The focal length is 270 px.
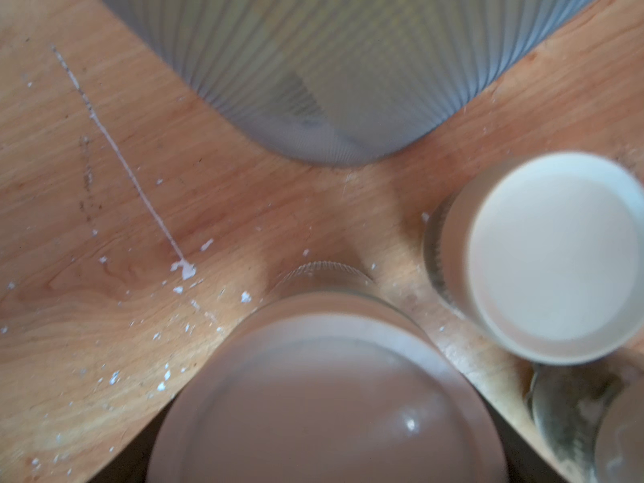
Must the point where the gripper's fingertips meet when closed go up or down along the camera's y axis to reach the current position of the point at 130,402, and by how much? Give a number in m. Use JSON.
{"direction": "down", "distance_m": 0.054}

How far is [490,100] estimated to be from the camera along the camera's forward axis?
18.9 cm

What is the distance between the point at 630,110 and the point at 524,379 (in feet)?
0.642

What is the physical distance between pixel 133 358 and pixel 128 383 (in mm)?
16

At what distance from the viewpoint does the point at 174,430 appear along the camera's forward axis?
6.4cm

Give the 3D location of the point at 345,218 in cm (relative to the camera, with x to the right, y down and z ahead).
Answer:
(1.7, -1.5, 18.8)

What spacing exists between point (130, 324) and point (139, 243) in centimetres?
5.2

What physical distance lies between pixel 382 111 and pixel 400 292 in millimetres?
115

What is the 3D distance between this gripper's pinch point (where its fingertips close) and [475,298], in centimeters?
6.9

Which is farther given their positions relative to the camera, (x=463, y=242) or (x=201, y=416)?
(x=463, y=242)

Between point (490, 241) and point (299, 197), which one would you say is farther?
point (299, 197)

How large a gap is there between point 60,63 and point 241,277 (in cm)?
18.9

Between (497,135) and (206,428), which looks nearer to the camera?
(206,428)

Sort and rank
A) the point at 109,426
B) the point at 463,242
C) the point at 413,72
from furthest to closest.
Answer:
the point at 109,426, the point at 463,242, the point at 413,72

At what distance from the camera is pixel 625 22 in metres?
0.189

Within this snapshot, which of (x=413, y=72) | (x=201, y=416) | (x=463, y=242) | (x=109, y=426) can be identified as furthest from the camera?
(x=109, y=426)

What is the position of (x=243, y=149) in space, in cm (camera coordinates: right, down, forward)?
(-5.5, -6.1, 18.9)

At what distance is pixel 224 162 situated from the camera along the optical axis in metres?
0.189

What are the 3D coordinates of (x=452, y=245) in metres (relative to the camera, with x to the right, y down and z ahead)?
(0.058, 0.002, 0.119)

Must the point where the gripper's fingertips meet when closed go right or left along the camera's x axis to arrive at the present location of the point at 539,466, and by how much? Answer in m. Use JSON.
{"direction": "right", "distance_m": 0.046}

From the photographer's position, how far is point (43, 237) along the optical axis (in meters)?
0.189

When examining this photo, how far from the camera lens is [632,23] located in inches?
7.43

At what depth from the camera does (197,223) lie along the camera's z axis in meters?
0.189

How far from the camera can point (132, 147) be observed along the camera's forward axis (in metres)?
0.189

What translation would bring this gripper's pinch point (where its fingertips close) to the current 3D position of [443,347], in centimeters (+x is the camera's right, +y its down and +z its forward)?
(8.3, 2.1, 9.1)

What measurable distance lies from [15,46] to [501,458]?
335 mm

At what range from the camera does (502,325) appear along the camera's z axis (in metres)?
0.111
